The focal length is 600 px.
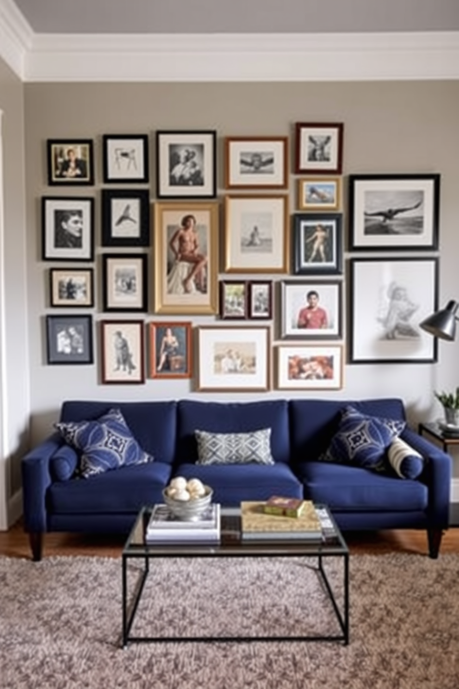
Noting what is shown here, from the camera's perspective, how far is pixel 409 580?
3.04 metres

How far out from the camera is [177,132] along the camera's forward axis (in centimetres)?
408

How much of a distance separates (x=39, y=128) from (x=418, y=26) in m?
2.57

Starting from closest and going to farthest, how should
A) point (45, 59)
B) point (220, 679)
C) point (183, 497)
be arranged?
1. point (220, 679)
2. point (183, 497)
3. point (45, 59)

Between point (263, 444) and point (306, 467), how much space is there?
1.00ft

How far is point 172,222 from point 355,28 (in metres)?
1.71

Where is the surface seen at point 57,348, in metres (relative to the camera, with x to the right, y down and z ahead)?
(-1.18, 0.03, 4.15)

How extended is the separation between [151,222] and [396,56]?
6.50 ft

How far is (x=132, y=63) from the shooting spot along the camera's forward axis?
159 inches

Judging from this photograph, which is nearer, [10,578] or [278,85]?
[10,578]

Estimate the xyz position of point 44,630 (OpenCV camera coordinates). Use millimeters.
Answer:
(-786, 1215, 2570)

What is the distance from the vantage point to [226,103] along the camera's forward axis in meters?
4.08

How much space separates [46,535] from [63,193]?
2228mm

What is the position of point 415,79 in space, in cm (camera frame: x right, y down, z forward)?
(125, -178, 407)

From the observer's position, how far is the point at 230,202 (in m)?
4.09

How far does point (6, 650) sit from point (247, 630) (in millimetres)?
978

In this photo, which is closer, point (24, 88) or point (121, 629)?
point (121, 629)

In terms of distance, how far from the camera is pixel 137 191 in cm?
410

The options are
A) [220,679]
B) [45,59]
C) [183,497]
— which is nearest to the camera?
[220,679]

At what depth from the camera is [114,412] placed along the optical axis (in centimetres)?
388

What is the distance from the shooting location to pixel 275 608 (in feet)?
9.00

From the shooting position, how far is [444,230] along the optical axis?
4.13 m

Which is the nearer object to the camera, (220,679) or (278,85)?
(220,679)
